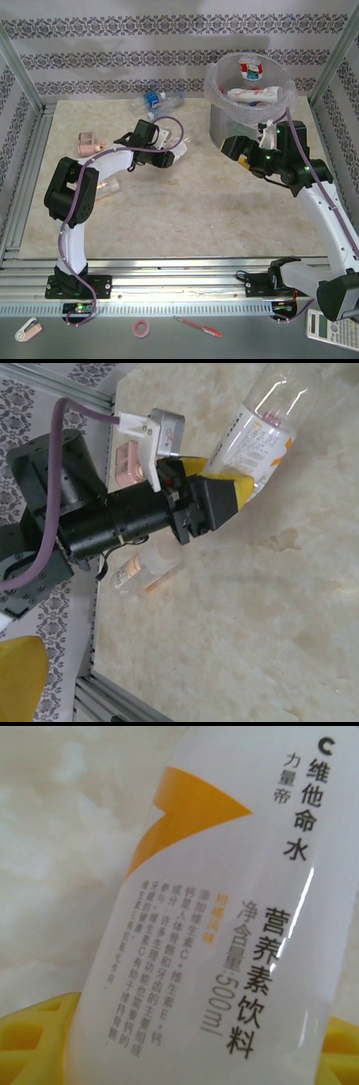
**Does the orange-labelled bottle located at column 271, row 427 appear on the left or right relative to the tool tip?
Options: left | right**
right

**Approach-axis distance from fingertips to the orange-labelled bottle located at column 271, row 427, please.
Options: 54 cm | 26 cm**
26 cm

